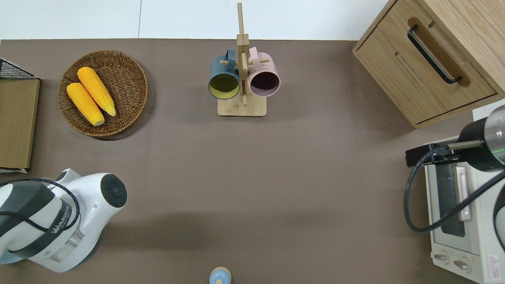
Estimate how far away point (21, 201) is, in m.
0.397
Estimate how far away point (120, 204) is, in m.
0.519
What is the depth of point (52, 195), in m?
0.447
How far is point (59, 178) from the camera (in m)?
0.587
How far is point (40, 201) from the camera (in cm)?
41.9
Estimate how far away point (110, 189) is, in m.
0.507
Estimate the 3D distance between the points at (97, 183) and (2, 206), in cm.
13.3
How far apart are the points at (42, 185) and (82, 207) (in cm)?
8.0
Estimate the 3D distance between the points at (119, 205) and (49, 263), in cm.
13.2
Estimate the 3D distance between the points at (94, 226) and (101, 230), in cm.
2.3
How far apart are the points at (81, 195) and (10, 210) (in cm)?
11.3
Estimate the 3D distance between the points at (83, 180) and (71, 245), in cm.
11.7
